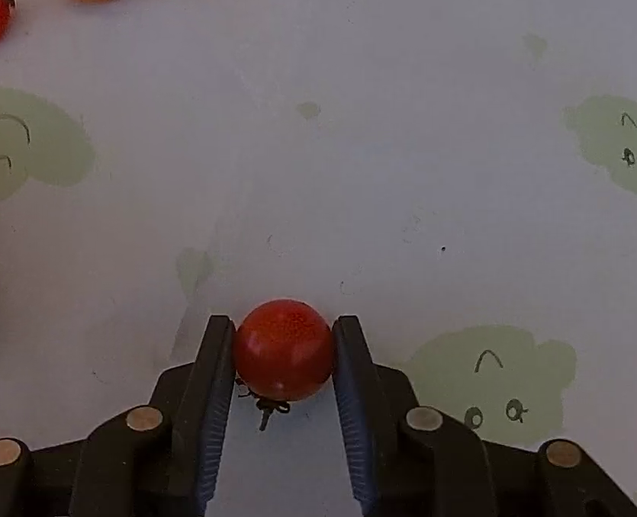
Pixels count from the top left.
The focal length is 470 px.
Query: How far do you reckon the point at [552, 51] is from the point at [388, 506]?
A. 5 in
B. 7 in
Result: B. 7 in
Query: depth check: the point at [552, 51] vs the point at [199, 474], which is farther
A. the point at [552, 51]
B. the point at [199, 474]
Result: A. the point at [552, 51]
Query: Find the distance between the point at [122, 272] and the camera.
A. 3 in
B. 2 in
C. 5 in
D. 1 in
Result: C. 5 in
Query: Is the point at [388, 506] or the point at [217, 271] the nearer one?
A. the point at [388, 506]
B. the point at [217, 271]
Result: A. the point at [388, 506]
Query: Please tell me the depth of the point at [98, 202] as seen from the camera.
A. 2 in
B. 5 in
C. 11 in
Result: B. 5 in
